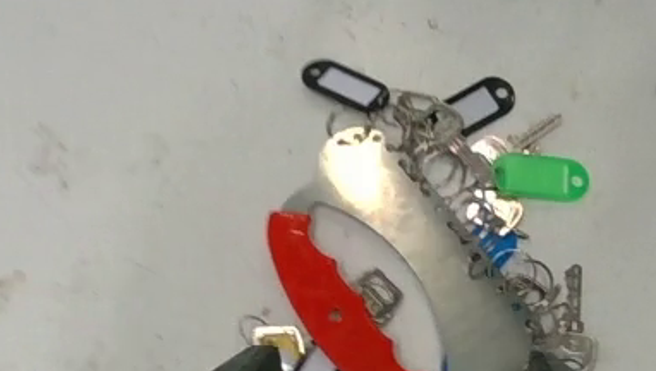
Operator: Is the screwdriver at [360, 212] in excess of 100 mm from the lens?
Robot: I don't see a screwdriver.
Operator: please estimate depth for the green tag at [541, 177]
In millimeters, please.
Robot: About 355 mm from the camera.
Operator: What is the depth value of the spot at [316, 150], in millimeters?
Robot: Approximately 382 mm.
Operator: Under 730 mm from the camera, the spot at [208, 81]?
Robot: Yes
